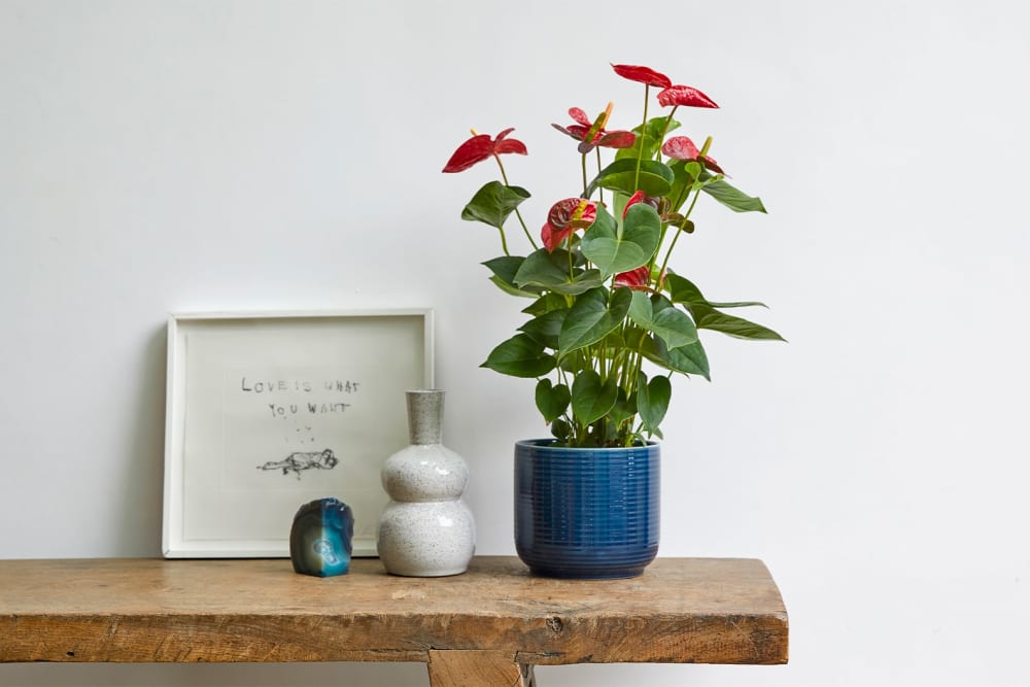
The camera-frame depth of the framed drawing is 2.06 m.
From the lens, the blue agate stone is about 1.89 m away.
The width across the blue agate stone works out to 0.08 m.
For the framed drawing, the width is 0.40 m.
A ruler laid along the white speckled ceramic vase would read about 0.23 m.
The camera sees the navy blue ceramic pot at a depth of 1.83 m.
